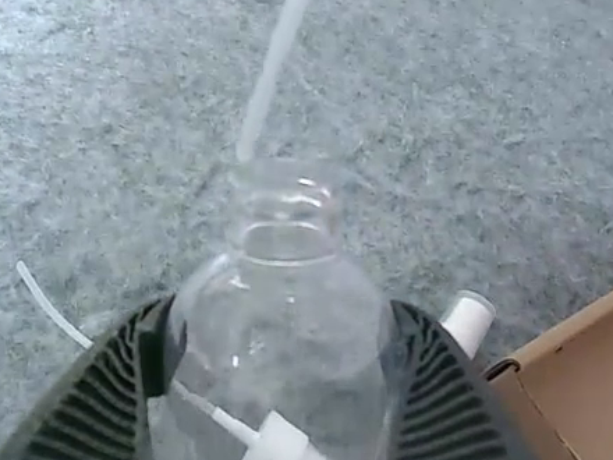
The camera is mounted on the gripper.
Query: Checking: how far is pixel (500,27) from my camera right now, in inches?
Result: About 15.5in.
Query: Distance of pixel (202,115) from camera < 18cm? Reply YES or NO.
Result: NO.
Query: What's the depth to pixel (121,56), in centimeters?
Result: About 32.8cm.
